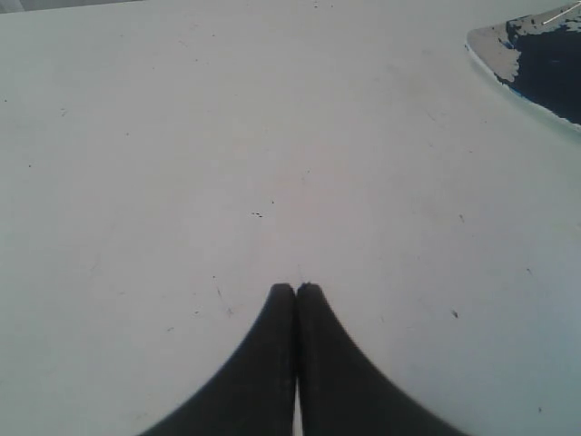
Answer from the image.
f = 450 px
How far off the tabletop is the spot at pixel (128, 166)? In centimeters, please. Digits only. 0.0
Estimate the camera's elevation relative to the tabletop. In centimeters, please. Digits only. 23.5
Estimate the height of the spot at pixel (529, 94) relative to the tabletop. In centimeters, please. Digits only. 1.6
